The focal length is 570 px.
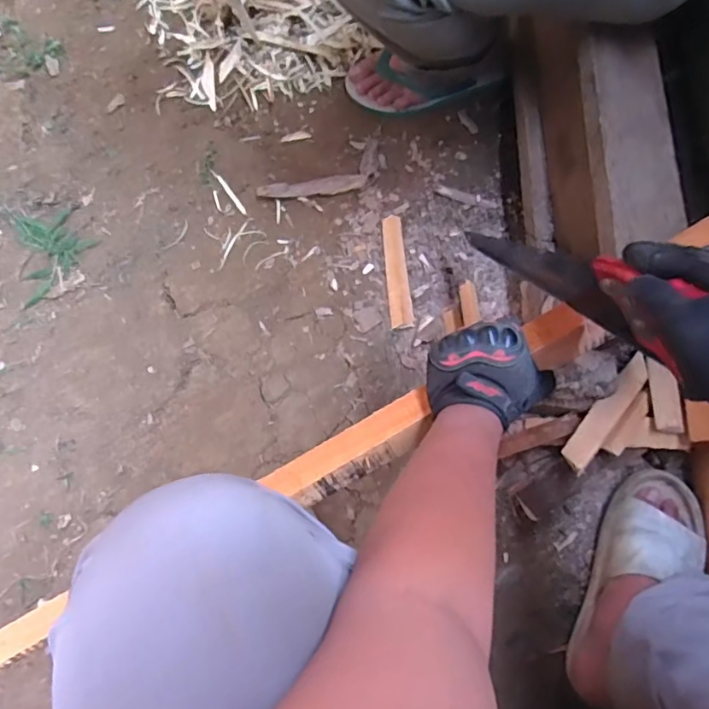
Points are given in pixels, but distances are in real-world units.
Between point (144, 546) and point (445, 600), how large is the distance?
15.1 cm

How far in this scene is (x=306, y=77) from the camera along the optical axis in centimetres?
93.9

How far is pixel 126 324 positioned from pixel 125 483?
23.7 cm

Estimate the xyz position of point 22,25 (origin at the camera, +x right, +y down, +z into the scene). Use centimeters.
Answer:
(-58.1, -57.7, 101.1)

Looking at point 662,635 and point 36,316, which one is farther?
point 36,316

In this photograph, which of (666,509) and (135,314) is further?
(135,314)

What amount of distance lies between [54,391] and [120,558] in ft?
2.111

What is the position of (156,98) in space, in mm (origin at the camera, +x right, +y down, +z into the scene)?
(-322, -417, 936)

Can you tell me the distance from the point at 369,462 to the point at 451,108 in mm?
638

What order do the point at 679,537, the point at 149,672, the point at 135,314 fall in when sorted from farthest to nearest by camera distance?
the point at 135,314, the point at 679,537, the point at 149,672

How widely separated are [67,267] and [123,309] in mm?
118

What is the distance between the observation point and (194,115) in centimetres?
93.1

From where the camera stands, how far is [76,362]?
0.841 meters

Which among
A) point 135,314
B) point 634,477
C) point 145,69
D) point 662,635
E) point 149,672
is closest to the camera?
point 149,672

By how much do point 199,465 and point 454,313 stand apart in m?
0.427

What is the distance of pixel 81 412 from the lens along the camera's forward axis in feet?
2.689

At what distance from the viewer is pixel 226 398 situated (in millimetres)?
819

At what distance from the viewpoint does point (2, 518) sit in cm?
77.5

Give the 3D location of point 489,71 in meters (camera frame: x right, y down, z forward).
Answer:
(0.219, -0.458, 0.920)

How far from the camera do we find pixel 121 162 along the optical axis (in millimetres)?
935

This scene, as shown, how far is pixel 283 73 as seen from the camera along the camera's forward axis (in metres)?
0.936

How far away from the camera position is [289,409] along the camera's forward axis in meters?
0.808

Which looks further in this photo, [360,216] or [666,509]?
[360,216]
